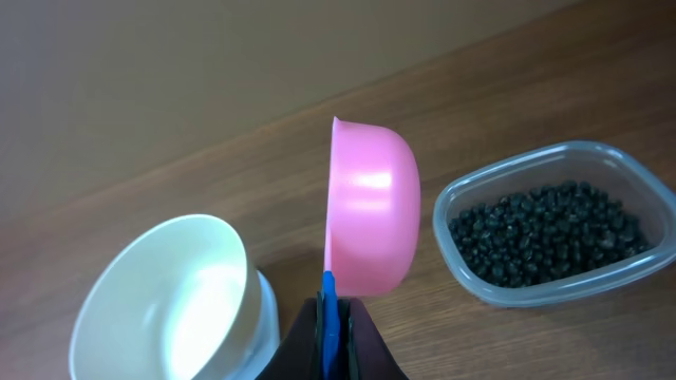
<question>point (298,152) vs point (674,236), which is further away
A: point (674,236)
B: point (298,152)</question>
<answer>B</answer>
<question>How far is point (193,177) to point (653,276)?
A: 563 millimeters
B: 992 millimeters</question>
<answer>A</answer>
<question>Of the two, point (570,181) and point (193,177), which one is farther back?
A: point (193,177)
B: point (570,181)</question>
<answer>A</answer>
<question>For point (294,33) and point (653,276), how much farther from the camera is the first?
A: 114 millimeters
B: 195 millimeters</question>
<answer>B</answer>
